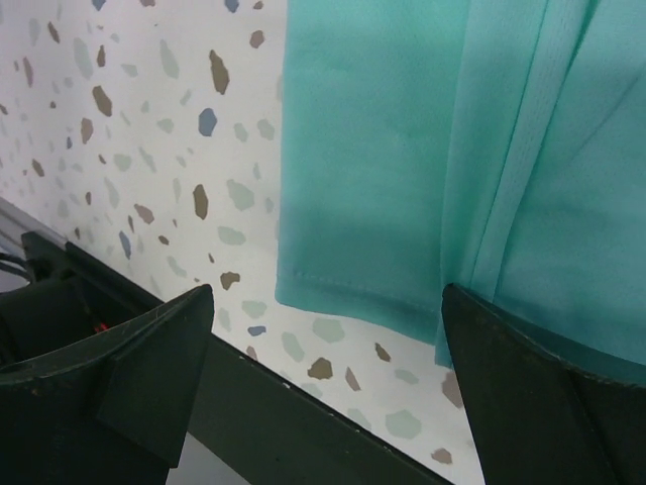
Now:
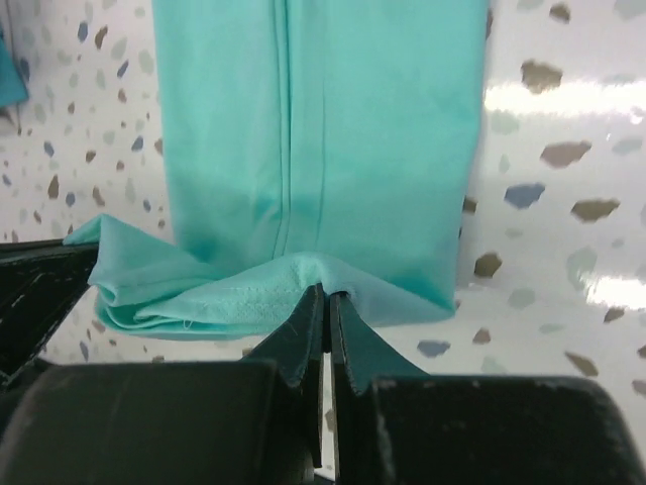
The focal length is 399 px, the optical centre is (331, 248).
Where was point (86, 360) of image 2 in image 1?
[128, 258]
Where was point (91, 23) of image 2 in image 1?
out of view
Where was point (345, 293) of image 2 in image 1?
on the gripper
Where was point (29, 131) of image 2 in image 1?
out of view
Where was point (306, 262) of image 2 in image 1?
moved
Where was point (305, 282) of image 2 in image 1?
moved
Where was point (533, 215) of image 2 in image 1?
out of view
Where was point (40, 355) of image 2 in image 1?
[73, 241]
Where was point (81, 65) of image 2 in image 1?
out of view
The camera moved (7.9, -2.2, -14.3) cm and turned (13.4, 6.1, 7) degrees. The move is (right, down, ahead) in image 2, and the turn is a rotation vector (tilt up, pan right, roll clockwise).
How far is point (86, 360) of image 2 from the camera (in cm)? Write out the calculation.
In image 1: (128, 258)
Lens distortion: small
With the camera's turn undone = (128, 258) rotated by (-13.4, -6.1, -7) degrees = (70, 388)
Parallax in y = 388 - 360 = 28 px
Pixels from centre = 388 - 248 = 140 px
Depth = (focal length × move down - pixels from centre × move ahead) / parallax = (399 × (-2.2) - 140 × (-14.3)) / 28 = (-877.8 - (-2002)) / 28 = 1124.2 / 28 = 40.1 cm
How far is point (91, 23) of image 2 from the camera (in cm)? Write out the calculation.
In image 1: out of view, so can't triangulate
Depth ≈ 31.2 cm
